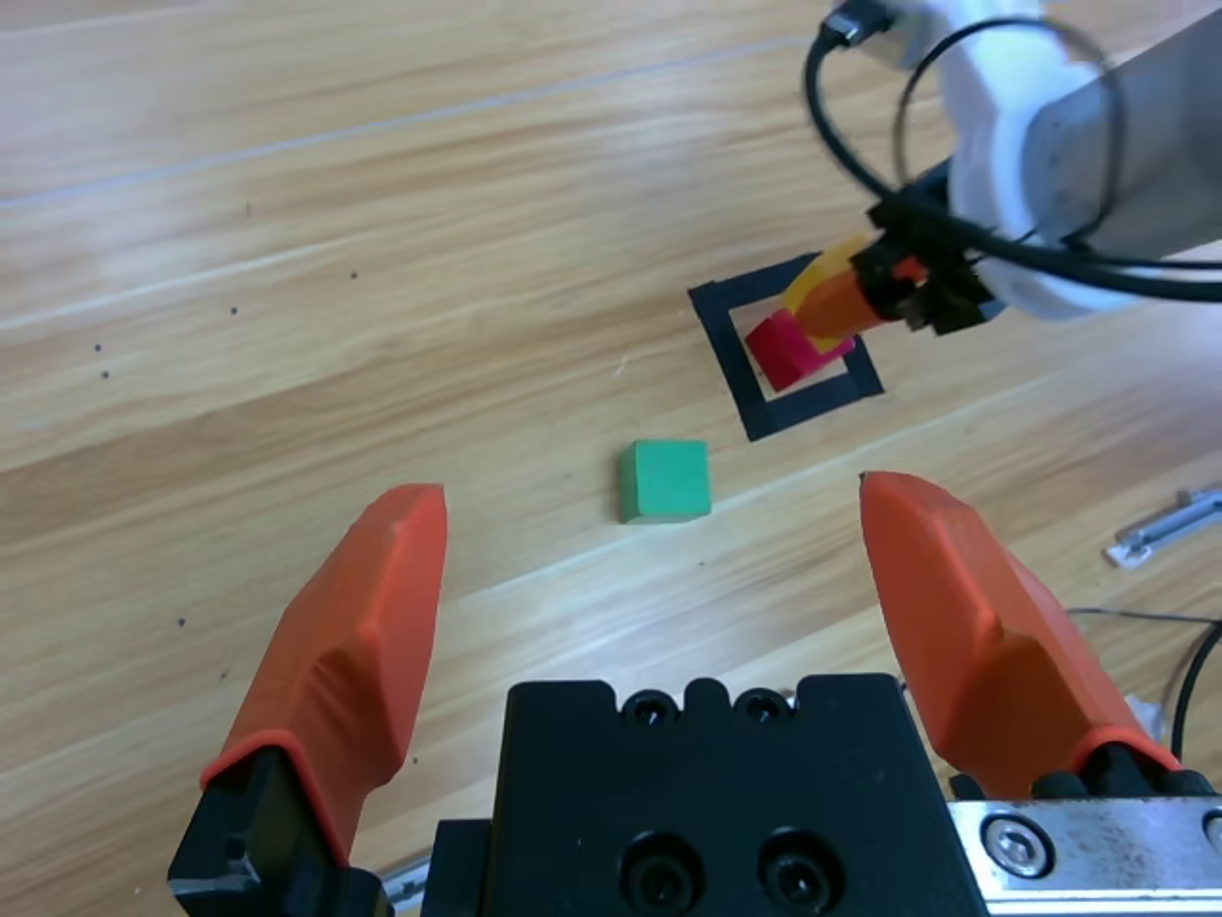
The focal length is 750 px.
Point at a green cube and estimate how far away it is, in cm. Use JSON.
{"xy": [663, 472], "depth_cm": 39.9}
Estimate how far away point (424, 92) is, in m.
0.46
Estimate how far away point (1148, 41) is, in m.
0.60
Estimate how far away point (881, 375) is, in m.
0.48
